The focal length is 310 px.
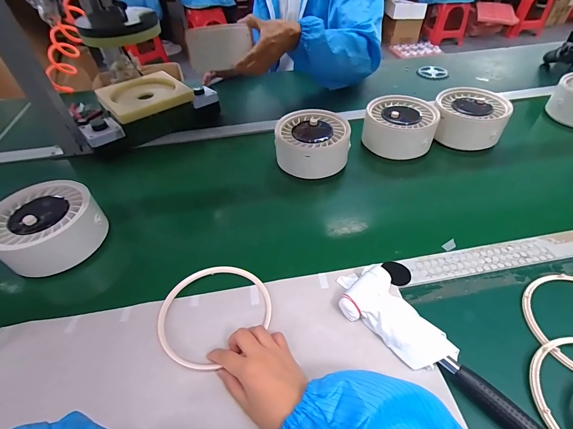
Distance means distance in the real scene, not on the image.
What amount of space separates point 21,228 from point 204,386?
1.063ft

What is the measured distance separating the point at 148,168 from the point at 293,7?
27.15 inches

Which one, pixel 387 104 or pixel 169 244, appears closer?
pixel 169 244

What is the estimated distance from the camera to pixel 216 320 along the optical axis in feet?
1.247

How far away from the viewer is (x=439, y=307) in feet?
1.283

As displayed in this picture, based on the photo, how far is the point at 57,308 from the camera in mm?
469

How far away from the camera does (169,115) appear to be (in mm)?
690

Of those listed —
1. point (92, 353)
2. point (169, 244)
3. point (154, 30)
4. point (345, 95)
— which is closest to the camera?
point (92, 353)

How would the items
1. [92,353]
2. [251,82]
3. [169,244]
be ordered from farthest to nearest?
[251,82], [169,244], [92,353]

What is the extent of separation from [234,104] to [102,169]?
48.2 cm

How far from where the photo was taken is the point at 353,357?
1.170ft

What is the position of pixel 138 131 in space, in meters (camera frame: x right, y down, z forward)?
(-0.313, -0.175, 0.650)

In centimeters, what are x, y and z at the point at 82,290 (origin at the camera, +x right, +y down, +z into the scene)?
(-31.2, 11.7, 46.9)

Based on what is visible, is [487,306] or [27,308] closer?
[487,306]

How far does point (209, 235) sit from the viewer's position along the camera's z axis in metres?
0.617

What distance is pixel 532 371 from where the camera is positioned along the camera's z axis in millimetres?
329

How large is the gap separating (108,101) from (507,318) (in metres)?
0.846

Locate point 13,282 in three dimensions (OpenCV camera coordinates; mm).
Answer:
(-374, 93, 421)

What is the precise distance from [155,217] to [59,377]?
0.882 ft

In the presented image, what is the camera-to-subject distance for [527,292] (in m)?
0.396

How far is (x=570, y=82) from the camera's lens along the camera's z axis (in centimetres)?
67.9

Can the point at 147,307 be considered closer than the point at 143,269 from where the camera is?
Yes

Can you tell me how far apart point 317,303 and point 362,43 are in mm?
660
